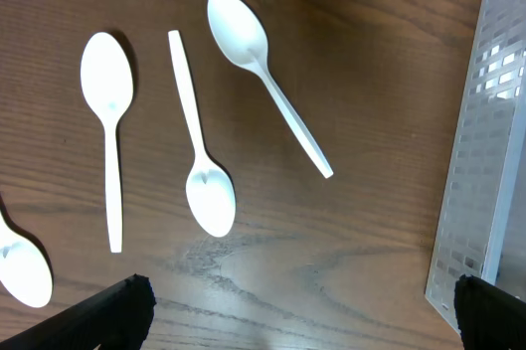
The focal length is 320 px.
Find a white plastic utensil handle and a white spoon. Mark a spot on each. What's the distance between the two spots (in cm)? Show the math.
White plastic utensil handle: pixel (113, 180), depth ≈ 25.5 cm
White spoon: pixel (235, 25), depth ≈ 25.6 cm
Offset across the image ≈ 15.6 cm
Depth offset = 25.6 − 25.5 = 0.1 cm
Distance = √(offset across the image² + depth offset²) = √(15.6² + 0.1²) = 15.6 cm
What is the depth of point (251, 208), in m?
0.269
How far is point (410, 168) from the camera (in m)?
0.284
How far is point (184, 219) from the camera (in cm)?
26.4
